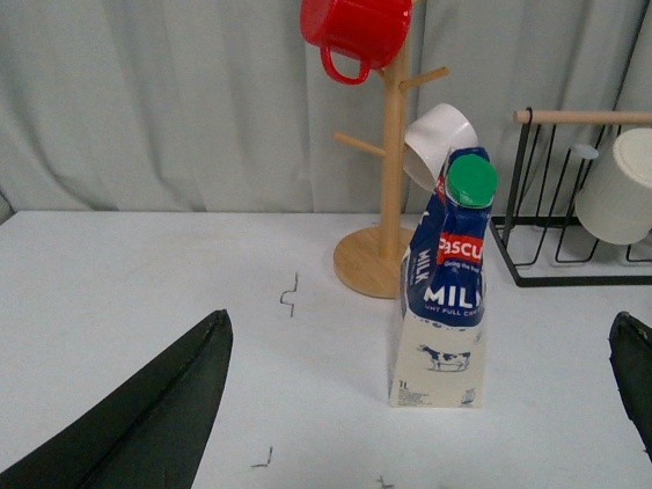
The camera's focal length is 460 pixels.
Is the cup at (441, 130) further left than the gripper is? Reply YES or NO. NO
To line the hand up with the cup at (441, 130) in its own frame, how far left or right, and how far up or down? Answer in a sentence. Aligning the claw with the cup at (441, 130) in the gripper frame takes 6.4 cm to the right and 8.8 cm down.
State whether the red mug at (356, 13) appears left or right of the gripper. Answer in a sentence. Compared with the jaws, the red mug at (356, 13) is off to the left.
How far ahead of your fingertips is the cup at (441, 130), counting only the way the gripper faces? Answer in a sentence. To be level with the cup at (441, 130), the gripper must still advance 37.1 cm.
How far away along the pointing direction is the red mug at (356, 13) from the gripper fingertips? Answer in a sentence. The red mug at (356, 13) lies ahead of the gripper tips, along the gripper axis, by 30.9 cm.
